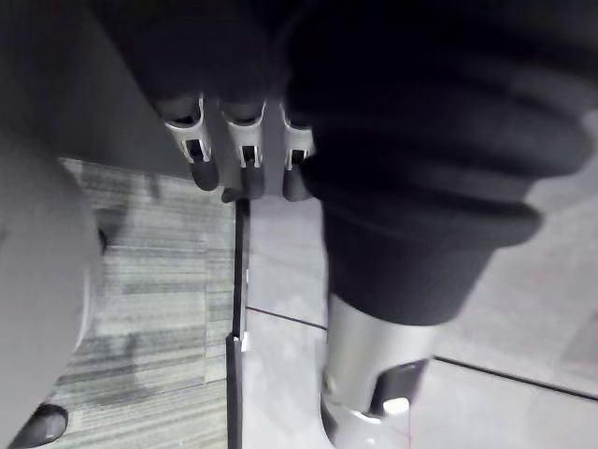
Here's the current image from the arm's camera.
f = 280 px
Answer this for the image: the point at (292, 259) closer to the camera than the point at (228, 205)? Write 1 for yes and 0 for no.
1

closer one? the point at (575, 245) / the point at (96, 195)
The point at (575, 245)

ok so the point at (169, 210) and the point at (80, 104), which one is further away from the camera in this shot
The point at (169, 210)

Tell me how far into the scene the point at (79, 37) sits, measured from the camera.
15 cm

Judging from the image, how far is the point at (79, 37) from the point at (96, 195)?
50 cm

How far does the point at (575, 245) sit from the point at (228, 205)?
66 cm

